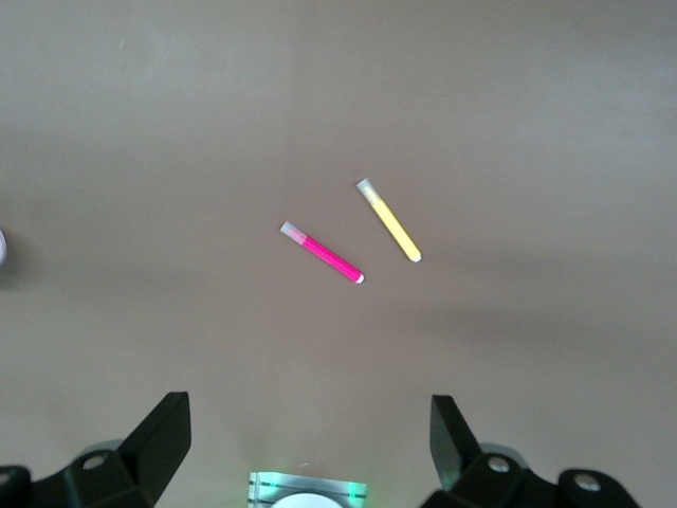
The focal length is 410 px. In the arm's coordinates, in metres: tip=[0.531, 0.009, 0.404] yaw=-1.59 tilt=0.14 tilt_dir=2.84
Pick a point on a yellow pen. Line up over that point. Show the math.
Yellow pen: pixel (388, 219)
Spot straight below the gripper: (341, 226)
Error right in the picture ≈ 0.063 m
Error up in the picture ≈ 0.011 m
Picture right, in the arm's axes = (cos(yaw), sin(yaw)) = (cos(-1.59), sin(-1.59)) = (-0.019, -1.000)
Picture up, in the arm's axes = (-sin(yaw), cos(yaw)) = (1.000, -0.019)
Move = error right × picture right + error up × picture up = 0.063 × (-0.019, -1.000) + 0.011 × (1.000, -0.019) = (0.010, -0.063) m
New position = tip + move = (0.531, 0.009) + (0.010, -0.063) = (0.541, -0.054) m
Distance to move = √(0.010² + (-0.063)²) = 0.064 m
Lined up to begin with (within 0.02 m)? 0.064 ≥ 0.02, so no
